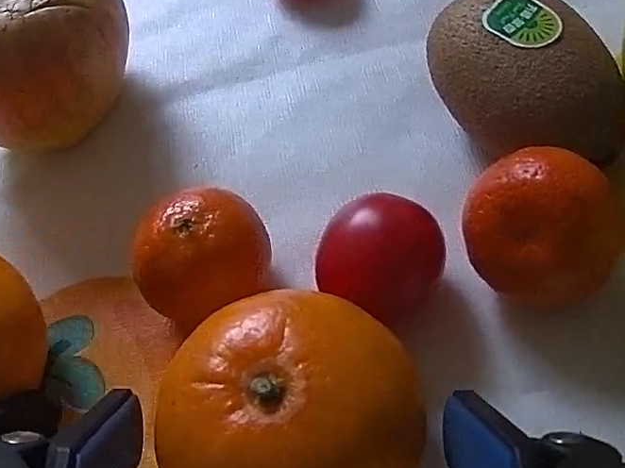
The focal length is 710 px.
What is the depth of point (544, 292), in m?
0.157
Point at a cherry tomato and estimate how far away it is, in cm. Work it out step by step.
Position in the image: (380, 255)
Opposite edges: (327, 225), (438, 281)
Apparent size = √((438 - 327)² + (281 - 225)²) = 124 px
Physical size ≈ 3.0 cm
Distance = focal length · physical size / apparent size = 710 · 3.0 / 124 = 17.2 cm
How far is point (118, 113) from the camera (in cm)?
24.6
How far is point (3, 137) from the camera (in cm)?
22.0
